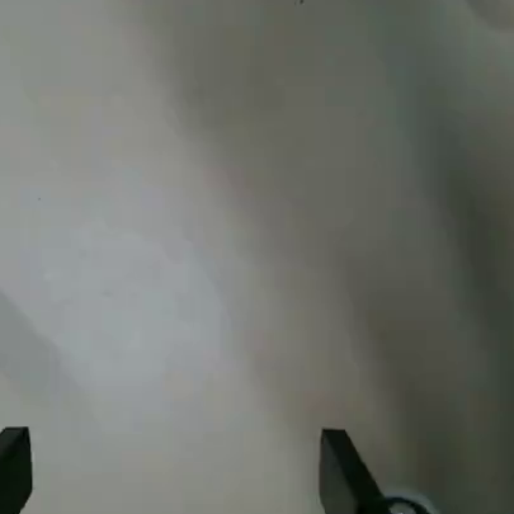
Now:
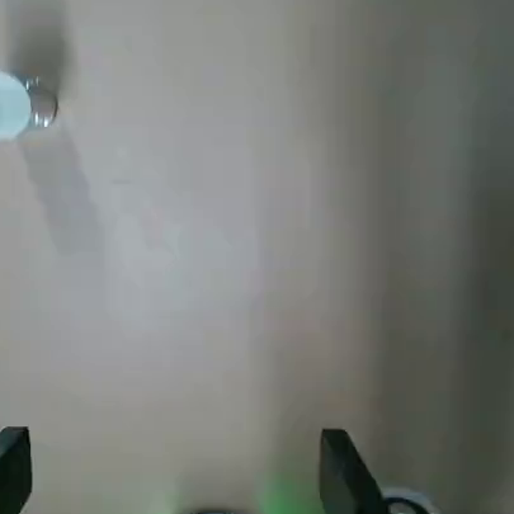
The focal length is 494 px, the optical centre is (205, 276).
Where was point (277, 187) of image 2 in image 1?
[225, 256]
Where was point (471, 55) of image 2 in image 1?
[373, 60]
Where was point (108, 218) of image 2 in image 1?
[61, 348]
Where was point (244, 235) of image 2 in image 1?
[209, 315]
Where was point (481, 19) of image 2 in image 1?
[370, 23]
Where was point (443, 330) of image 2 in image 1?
[447, 337]
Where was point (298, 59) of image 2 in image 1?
[199, 122]
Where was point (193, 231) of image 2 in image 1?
[155, 330]
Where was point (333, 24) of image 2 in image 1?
[222, 77]
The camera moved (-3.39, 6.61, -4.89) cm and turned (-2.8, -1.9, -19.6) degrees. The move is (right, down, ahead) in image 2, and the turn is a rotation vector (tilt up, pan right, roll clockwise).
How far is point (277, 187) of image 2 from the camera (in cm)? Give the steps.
Match in image 1: (225, 256)
Lens distortion: small
Without the rotation = (225, 256) rotated by (2.8, 1.9, 19.6) degrees = (251, 243)
Shift in y = 243 - 187 = 56 px
Pixels from centre = 243 - 276 = -33 px
Depth = (focal length * move down - pixels from centre * move ahead) / shift = (494 * 6.61 - (-33) * (-4.89)) / 56 = (3265.34 - 161.37) / 56 = 3103.97 / 56 = 55.4 cm
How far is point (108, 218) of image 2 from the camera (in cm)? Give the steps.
Match in image 1: (61, 348)
Lens distortion: small
Without the rotation = (61, 348) rotated by (2.8, 1.9, 19.6) degrees = (67, 274)
Shift in y = 274 - 218 = 56 px
Pixels from centre = 274 - 276 = -2 px
Depth = (focal length * move down - pixels from centre * move ahead) / shift = (494 * 6.61 - (-2) * (-4.89)) / 56 = (3265.34 - 9.78) / 56 = 3255.56 / 56 = 58.1 cm
